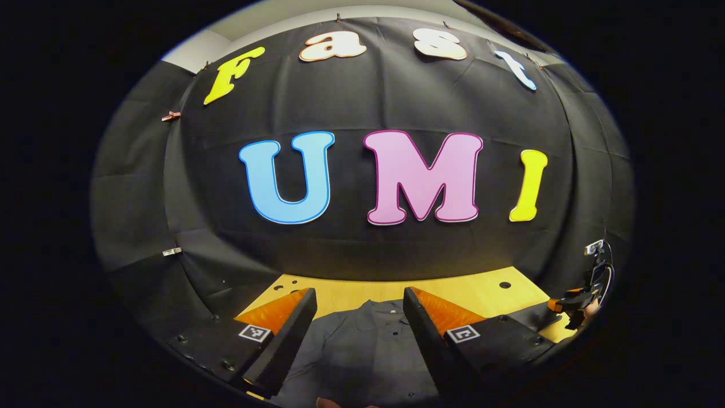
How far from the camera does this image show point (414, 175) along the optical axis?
0.501m

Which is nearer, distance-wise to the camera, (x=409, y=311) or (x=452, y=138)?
(x=409, y=311)

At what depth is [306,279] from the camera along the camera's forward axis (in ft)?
2.386

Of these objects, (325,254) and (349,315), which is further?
(325,254)

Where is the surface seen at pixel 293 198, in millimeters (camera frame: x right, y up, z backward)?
(-221, 21, -555)

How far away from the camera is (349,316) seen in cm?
48.6

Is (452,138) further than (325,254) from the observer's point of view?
No

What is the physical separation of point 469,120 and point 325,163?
1.533 feet

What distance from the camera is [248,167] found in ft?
1.714

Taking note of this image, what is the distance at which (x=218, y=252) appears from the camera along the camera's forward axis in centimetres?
62.5

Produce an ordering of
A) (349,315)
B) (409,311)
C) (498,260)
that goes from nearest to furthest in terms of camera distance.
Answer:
1. (409,311)
2. (349,315)
3. (498,260)

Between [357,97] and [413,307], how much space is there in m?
0.559

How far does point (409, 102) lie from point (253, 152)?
1.710 feet

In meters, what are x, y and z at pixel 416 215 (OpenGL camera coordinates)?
(0.166, -0.038, -0.541)

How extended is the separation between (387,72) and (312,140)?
340 millimetres

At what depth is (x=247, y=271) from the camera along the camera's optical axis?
27.06 inches

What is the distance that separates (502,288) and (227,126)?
49.95 inches

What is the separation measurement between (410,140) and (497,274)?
0.723m

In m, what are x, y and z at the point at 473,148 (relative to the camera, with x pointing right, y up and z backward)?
(0.333, 0.193, -0.455)

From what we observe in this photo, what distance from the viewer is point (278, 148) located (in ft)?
1.653

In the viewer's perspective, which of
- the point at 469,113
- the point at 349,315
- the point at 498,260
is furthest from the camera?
the point at 498,260

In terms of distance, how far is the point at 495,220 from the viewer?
1.697 feet

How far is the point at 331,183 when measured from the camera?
535 mm
